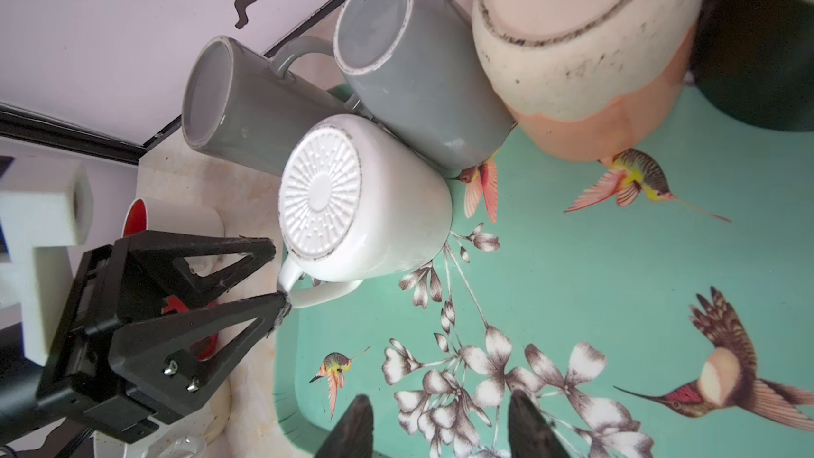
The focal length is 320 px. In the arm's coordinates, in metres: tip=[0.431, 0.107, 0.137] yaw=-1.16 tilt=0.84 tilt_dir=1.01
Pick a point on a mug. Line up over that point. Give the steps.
Mug: pixel (364, 200)
Spot straight below the gripper: (546, 356)
Offset right in the image ~ -0.072 m
Offset up in the image ~ 0.080 m
Image right, in the arm's axes = (cos(yaw), sin(yaw)) = (cos(-1.16), sin(-1.16)) = (0.399, -0.917)
Image up, in the arm's axes = (-sin(yaw), cos(yaw)) = (0.917, 0.399)
Move = offset right * image right + offset up * image up = -0.072 * (0.399, -0.917) + 0.080 * (0.917, 0.399) = (0.045, 0.098) m
Target = tip + move = (0.431, 0.107) + (0.045, 0.098) = (0.476, 0.205) m
Distance to move = sqrt(0.045**2 + 0.098**2) = 0.108 m
Already lined up (within 0.02 m)? 0.108 >= 0.02, so no
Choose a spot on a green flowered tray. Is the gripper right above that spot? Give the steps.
Green flowered tray: pixel (756, 434)
Spot straight below the gripper: (546, 356)
Offset right in the image ~ 0.092 m
Offset up in the image ~ -0.024 m
Image right, in the arm's axes = (cos(yaw), sin(yaw)) = (cos(-1.16), sin(-1.16)) = (0.399, -0.917)
Image up, in the arm's axes = (-sin(yaw), cos(yaw)) = (0.917, 0.399)
Move = offset right * image right + offset up * image up = 0.092 * (0.399, -0.917) + (-0.024) * (0.917, 0.399) = (0.015, -0.094) m
Target = tip + move = (0.431, 0.107) + (0.015, -0.094) = (0.446, 0.013) m
Distance to move = sqrt(0.015**2 + (-0.094)**2) = 0.095 m
Lined up (within 0.02 m)? 0.095 >= 0.02, so no
